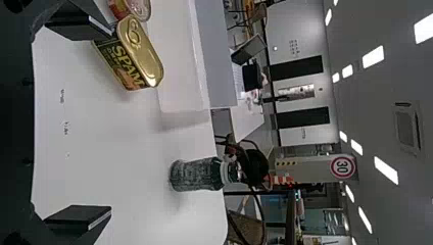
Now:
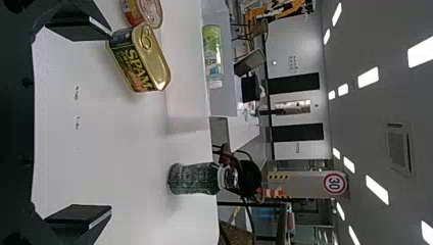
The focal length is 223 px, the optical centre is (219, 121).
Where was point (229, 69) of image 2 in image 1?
[226, 60]
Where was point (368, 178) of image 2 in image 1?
[376, 159]
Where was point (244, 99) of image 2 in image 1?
[246, 88]
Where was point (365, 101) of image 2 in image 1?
[370, 82]
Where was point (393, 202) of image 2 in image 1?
[403, 182]
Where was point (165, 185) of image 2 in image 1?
[168, 183]
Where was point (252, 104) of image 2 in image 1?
[255, 92]
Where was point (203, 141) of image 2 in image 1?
[204, 135]
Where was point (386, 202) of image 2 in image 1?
[396, 182]
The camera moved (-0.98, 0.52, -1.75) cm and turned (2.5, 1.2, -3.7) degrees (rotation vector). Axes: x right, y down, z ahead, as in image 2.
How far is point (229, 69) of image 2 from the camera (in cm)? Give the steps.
Same point in image 1: (226, 60)
Lens distortion: small
Corrected for the turn = (226, 60) rotated by (-2.5, -1.2, 3.7) degrees = (225, 71)
Parallax in x = 225 - 229 = -4 px, too small to triangulate
Depth by eye ≈ 67.5 cm
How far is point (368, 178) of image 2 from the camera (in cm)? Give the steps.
Same point in image 1: (376, 159)
Lens distortion: small
Corrected for the turn = (376, 159) rotated by (-2.5, -1.2, 3.7) degrees = (367, 178)
Parallax in x = 367 - 368 = -1 px, too small to triangulate
Depth by eye ≈ 491.9 cm
